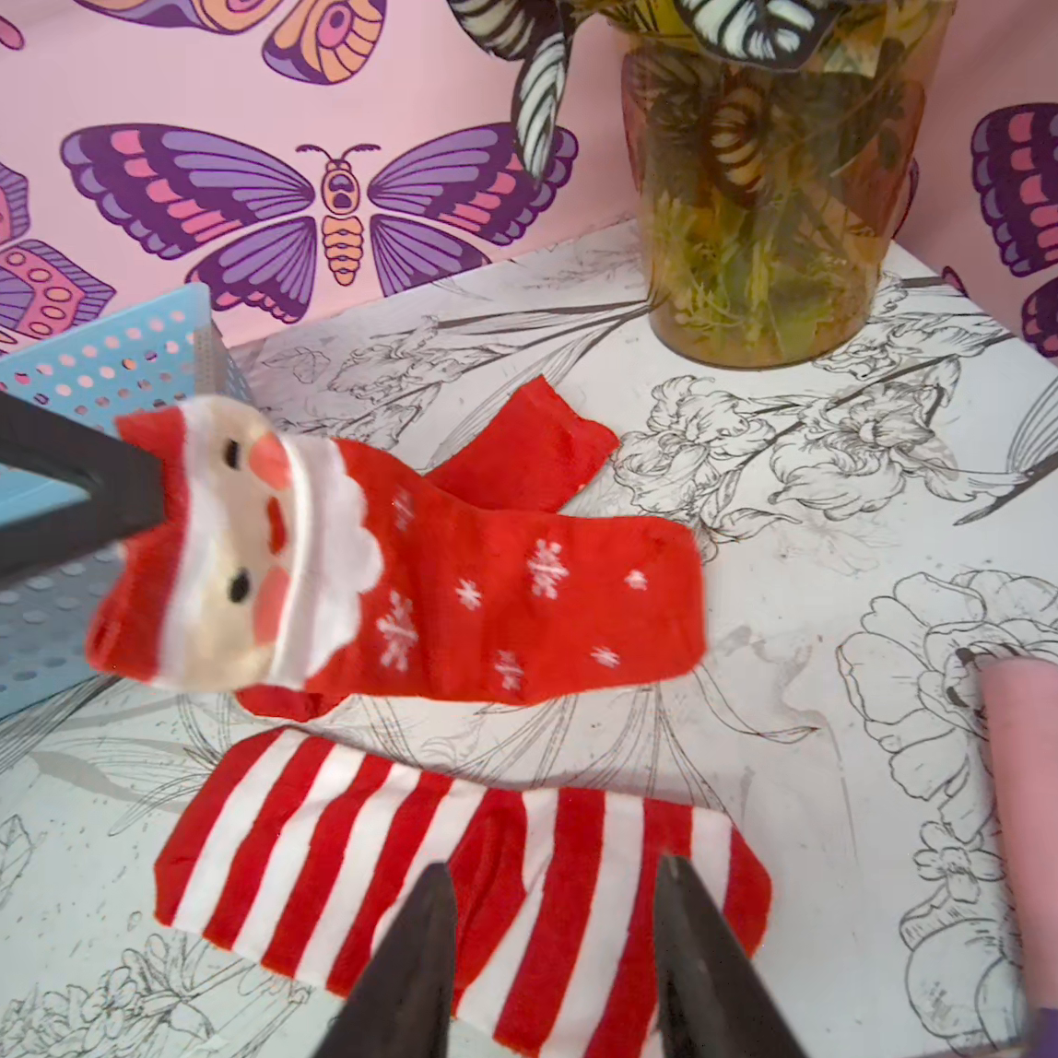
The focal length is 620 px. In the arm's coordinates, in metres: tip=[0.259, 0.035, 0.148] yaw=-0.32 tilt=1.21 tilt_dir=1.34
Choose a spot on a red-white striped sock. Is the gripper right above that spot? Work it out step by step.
Red-white striped sock: at (354, 843)
Going straight down, the gripper lands at: (643, 1016)
Offset right in the image ≈ -0.110 m
Offset up in the image ≈ 0.055 m
Image right, in the arm's axes = (cos(yaw), sin(yaw)) = (cos(-0.32), sin(-0.32)) = (0.949, -0.315)
Image up, in the arm's axes = (-sin(yaw), cos(yaw)) = (0.315, 0.949)
Move = offset right × image right + offset up × image up = -0.110 × (0.949, -0.315) + 0.055 × (0.315, 0.949) = (-0.087, 0.087) m
Goal = tip + move = (0.259, 0.035) + (-0.087, 0.087) = (0.172, 0.122) m
Length of the move = √((-0.087)² + 0.087²) = 0.123 m
Lined up (within 0.02 m)? 0.123 ≥ 0.02, so no
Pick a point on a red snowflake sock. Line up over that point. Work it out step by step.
Red snowflake sock: at (499, 594)
Going straight down, the gripper lands at: (643, 1016)
Offset right in the image ≈ -0.049 m
Offset up in the image ≈ 0.143 m
Image right, in the arm's axes = (cos(yaw), sin(yaw)) = (cos(-0.32), sin(-0.32)) = (0.949, -0.315)
Image up, in the arm's axes = (-sin(yaw), cos(yaw)) = (0.315, 0.949)
Move = offset right × image right + offset up × image up = -0.049 × (0.949, -0.315) + 0.143 × (0.315, 0.949) = (-0.001, 0.151) m
Goal = tip + move = (0.259, 0.035) + (-0.001, 0.151) = (0.258, 0.186) m
Length of the move = √((-0.001)² + 0.151²) = 0.151 m
Lined up to begin with (within 0.02 m)? 0.151 ≥ 0.02, so no
